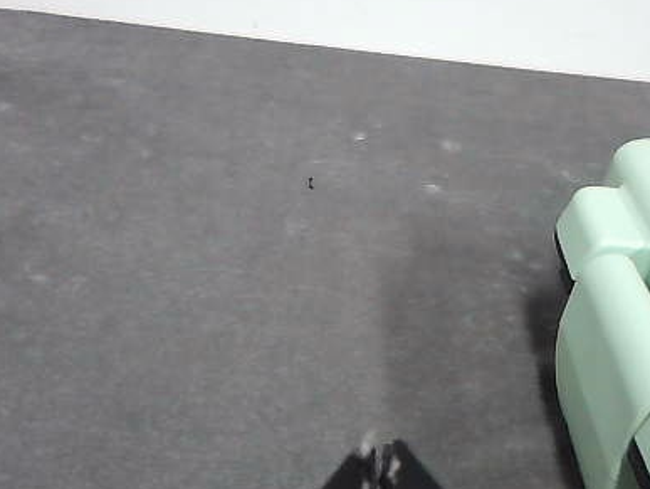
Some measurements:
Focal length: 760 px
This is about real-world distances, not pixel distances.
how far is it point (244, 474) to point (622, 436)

0.127m

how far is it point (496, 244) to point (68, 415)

0.238m

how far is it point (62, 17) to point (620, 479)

0.625m

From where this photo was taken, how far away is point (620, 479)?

0.221m

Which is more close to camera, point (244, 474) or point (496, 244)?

Point (244, 474)

